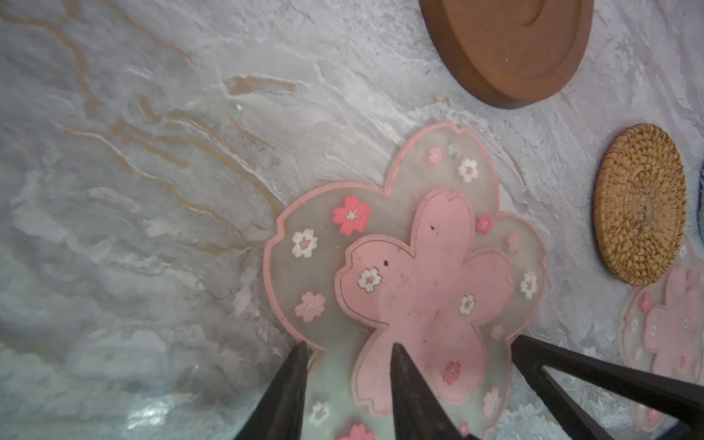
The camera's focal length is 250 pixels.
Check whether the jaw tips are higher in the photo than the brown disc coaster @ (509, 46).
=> no
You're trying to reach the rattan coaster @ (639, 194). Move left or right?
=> right
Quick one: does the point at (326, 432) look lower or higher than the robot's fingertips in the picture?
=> lower
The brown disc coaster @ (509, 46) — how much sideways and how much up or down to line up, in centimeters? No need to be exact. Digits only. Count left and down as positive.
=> (-8, -10)
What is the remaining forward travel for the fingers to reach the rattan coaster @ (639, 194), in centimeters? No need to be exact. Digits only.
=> 10
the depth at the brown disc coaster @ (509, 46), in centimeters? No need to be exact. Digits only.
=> 12
